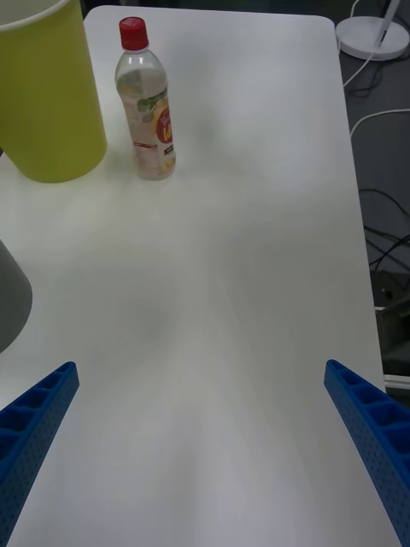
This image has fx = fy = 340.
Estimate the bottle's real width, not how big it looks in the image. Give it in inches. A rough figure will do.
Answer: approximately 2in
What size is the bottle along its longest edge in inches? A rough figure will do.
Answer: approximately 8in
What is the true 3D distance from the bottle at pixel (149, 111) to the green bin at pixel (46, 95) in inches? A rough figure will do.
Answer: approximately 5in
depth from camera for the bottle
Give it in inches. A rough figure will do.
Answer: approximately 17in
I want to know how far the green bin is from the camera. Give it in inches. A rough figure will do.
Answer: approximately 16in
